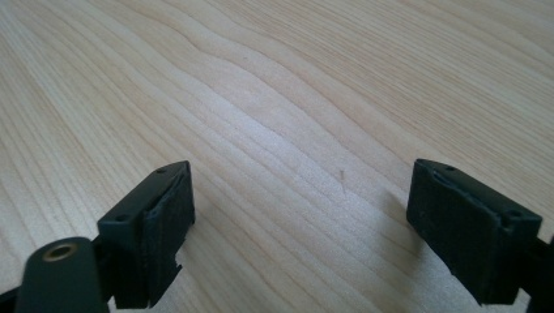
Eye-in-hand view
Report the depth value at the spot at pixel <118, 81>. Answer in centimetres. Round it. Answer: 13
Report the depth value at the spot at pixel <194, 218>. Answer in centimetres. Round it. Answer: 10
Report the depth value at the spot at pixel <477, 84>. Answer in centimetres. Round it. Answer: 13
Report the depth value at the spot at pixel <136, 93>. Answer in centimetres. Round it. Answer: 13
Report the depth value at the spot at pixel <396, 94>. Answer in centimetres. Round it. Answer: 13
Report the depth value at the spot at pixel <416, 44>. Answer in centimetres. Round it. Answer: 15
